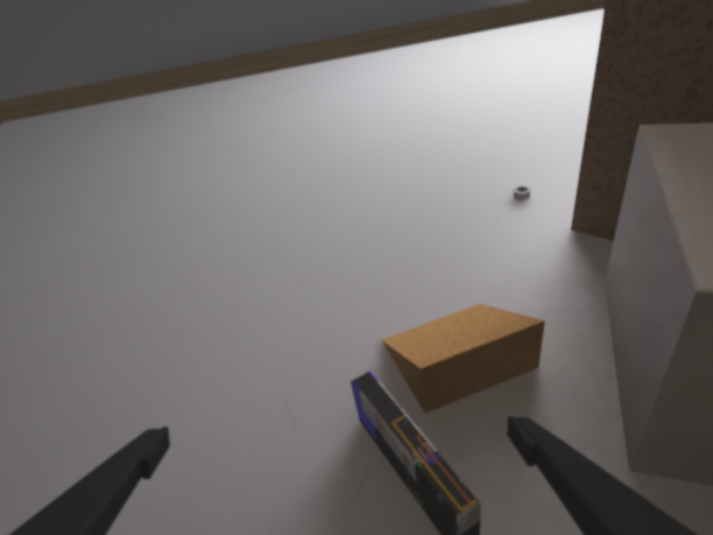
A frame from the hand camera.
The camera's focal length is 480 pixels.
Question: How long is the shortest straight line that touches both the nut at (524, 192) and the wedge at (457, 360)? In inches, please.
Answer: 4

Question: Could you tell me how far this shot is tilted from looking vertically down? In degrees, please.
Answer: 54

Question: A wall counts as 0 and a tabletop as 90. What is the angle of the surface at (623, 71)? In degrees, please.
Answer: 0

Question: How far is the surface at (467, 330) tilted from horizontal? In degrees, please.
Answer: 30

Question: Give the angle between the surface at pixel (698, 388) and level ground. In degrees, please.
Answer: 90

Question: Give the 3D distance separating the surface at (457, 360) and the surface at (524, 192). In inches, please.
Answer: 6

